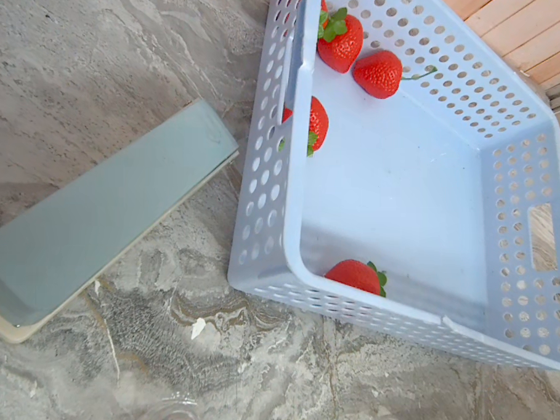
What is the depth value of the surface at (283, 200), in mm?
The depth is 221 mm.

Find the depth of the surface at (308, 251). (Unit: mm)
306 mm or so.

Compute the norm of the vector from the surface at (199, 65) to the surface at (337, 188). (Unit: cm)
Around 13.7 cm.

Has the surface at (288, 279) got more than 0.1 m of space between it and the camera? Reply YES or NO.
YES

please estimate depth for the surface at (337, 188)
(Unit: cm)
The surface at (337, 188) sits about 33.9 cm away.

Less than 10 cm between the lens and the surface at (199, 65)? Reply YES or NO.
NO

